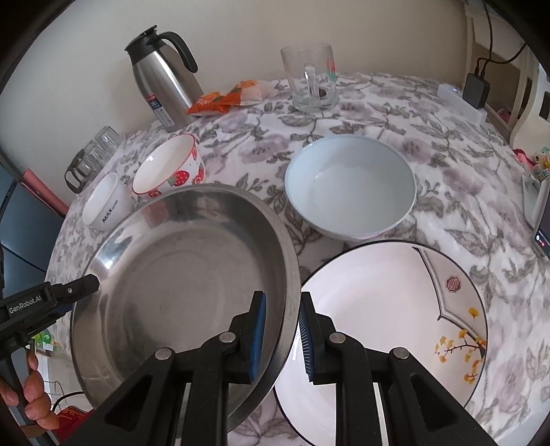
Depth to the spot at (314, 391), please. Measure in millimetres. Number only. 137
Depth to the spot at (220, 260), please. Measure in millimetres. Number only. 171
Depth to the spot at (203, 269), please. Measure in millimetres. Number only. 172
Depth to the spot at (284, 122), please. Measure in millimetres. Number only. 298
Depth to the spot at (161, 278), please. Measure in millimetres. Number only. 179
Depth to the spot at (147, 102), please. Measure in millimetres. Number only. 329
